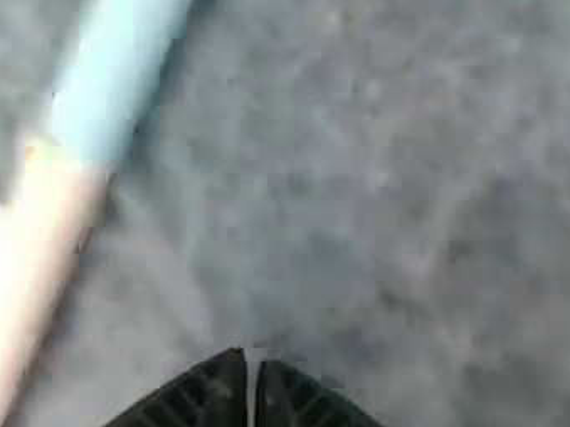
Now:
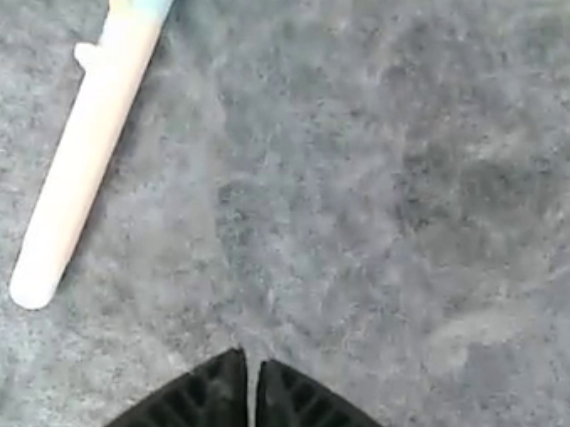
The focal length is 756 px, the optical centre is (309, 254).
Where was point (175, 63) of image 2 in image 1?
[132, 228]
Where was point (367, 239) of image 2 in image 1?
out of view
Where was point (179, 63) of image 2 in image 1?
[137, 228]
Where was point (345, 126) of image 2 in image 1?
[382, 325]
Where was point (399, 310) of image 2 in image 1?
out of view
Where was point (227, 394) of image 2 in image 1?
on the gripper
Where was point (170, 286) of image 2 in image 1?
out of view
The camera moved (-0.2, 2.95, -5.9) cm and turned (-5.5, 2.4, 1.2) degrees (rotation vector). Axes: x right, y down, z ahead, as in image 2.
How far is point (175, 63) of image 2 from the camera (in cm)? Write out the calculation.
In image 1: (132, 228)
Lens distortion: small
With the camera's turn undone = (132, 228) rotated by (5.5, -2.4, -1.2) degrees = (95, 158)
Shift in y = 158 - 63 = 95 px
Pixels from centre = 158 - 254 = -96 px
Depth = (focal length * move down - pixels from centre * move ahead) / shift = (756 * 2.95 - (-96) * (-5.9)) / 95 = (2230.2 - 566.4) / 95 = 1663.8 / 95 = 17.5 cm
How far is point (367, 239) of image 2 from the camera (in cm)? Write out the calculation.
In image 1: out of view, so can't triangulate
Estimated depth: about 18.6 cm
